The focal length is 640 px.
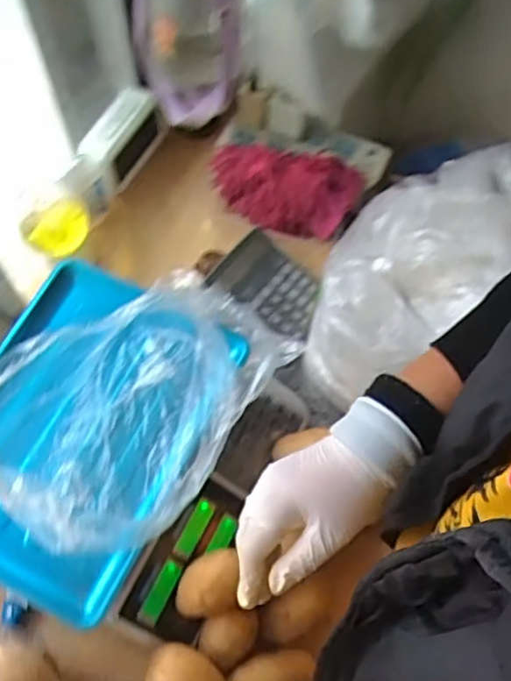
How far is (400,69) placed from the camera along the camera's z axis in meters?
1.015

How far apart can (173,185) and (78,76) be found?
0.214m

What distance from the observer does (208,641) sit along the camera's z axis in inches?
23.79

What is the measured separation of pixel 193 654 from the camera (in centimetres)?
58.8

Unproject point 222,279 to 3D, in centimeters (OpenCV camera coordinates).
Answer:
(-4.3, -7.6, 83.5)

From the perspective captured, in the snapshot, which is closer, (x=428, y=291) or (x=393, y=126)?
(x=428, y=291)

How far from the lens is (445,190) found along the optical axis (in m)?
0.673

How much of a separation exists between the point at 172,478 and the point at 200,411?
0.069m

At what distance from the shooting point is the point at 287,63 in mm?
757

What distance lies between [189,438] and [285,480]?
20.4 cm

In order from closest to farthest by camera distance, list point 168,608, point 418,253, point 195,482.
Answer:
point 195,482
point 168,608
point 418,253

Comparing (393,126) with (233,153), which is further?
(393,126)

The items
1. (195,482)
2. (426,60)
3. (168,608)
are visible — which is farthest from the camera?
(426,60)

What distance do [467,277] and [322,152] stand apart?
31.2cm

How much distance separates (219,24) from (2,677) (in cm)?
72.7

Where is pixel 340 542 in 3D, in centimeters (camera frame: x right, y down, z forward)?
(5.7, 13.5, 42.2)

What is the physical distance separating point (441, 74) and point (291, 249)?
405 millimetres

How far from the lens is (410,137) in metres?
1.138

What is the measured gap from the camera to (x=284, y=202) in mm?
875

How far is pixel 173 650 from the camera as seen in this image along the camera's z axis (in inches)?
23.02

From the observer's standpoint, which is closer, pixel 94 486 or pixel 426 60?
pixel 94 486

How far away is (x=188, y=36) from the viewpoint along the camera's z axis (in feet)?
2.707

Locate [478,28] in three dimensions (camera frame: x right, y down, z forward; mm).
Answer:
(315, -439, 1003)
